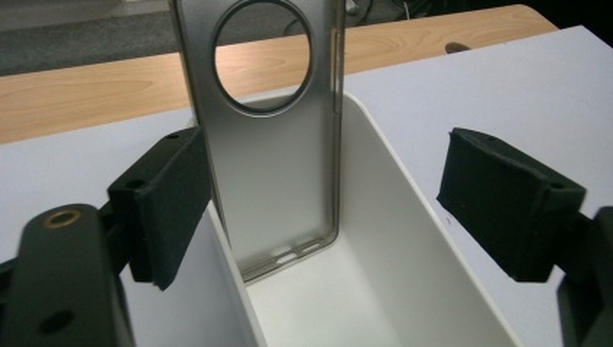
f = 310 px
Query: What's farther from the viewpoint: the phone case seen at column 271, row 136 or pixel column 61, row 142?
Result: Pixel column 61, row 142
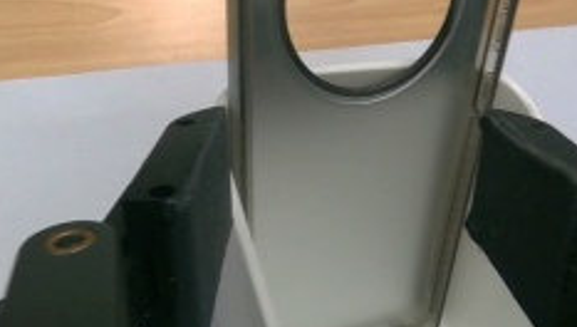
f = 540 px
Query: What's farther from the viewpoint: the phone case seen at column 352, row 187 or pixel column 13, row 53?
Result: Pixel column 13, row 53
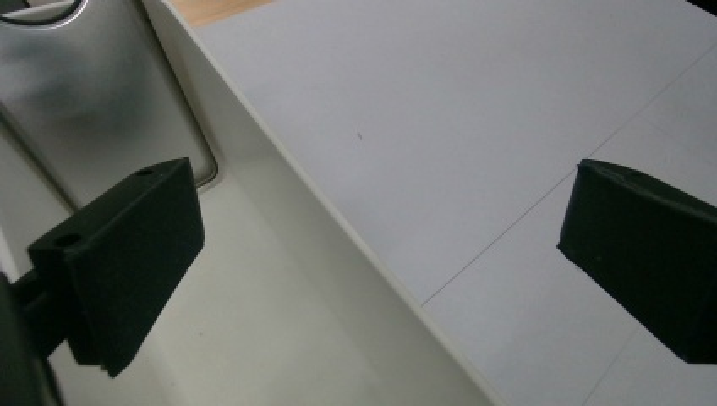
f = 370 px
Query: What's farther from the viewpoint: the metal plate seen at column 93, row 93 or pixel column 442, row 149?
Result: Pixel column 442, row 149
